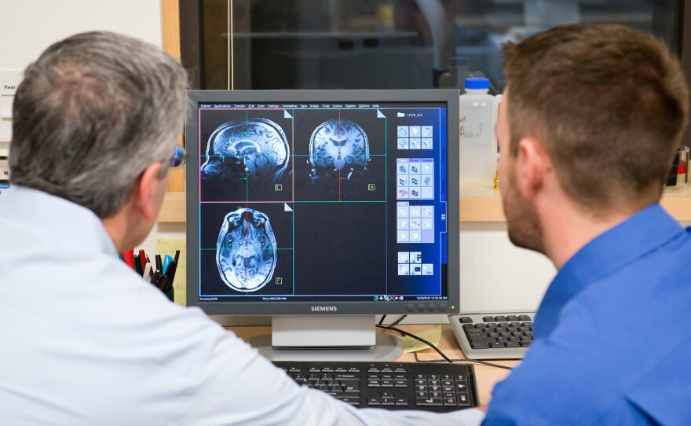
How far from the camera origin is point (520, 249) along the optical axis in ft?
6.01

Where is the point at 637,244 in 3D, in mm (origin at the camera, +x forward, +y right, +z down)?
(990, 363, 38)

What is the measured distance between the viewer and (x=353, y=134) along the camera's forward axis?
159 cm

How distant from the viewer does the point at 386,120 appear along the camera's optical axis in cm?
159

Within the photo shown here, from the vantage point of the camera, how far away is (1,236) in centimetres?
95

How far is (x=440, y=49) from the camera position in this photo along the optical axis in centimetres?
223

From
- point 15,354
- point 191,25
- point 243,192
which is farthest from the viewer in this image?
point 191,25

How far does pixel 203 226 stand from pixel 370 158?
0.36 metres

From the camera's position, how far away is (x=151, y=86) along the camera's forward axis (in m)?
1.01

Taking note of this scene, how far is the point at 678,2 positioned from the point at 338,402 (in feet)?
5.06

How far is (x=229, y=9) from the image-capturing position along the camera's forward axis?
1.95 meters

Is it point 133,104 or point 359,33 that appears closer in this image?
point 133,104

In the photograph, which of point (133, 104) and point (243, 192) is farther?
point (243, 192)

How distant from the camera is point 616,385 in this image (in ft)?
2.81

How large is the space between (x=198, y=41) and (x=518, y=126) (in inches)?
43.2

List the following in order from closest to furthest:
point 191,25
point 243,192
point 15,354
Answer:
1. point 15,354
2. point 243,192
3. point 191,25

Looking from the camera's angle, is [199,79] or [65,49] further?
[199,79]

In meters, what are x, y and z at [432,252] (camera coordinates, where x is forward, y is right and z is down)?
(1.61, 0.17, 0.08)

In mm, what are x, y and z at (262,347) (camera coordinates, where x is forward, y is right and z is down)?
(1661, -172, 280)

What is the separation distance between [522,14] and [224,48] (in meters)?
0.84

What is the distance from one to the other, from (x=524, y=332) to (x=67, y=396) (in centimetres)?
105

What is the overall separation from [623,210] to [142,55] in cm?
65

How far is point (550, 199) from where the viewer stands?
108 cm
